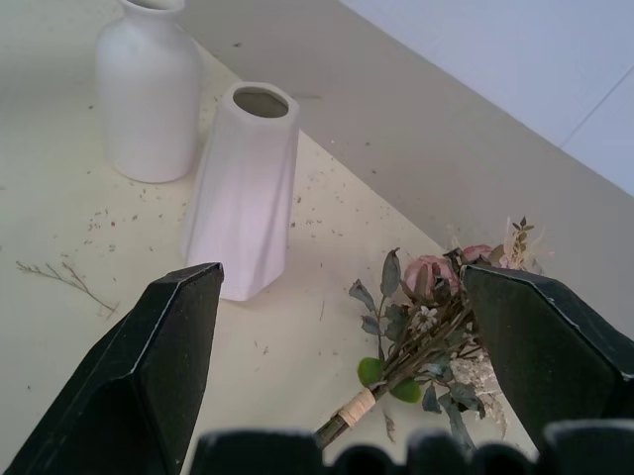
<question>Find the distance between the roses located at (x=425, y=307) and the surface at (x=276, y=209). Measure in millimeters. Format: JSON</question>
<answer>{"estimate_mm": 143}</answer>
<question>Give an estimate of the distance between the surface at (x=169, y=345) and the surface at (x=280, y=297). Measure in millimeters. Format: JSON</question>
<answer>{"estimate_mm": 240}</answer>
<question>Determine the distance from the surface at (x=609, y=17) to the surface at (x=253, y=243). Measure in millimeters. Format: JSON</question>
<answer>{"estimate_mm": 602}</answer>
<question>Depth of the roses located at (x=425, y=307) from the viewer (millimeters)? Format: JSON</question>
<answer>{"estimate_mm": 300}</answer>
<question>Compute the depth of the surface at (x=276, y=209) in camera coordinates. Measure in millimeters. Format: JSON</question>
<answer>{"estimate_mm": 239}</answer>
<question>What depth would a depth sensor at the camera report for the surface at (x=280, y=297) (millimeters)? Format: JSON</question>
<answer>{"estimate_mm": 307}</answer>
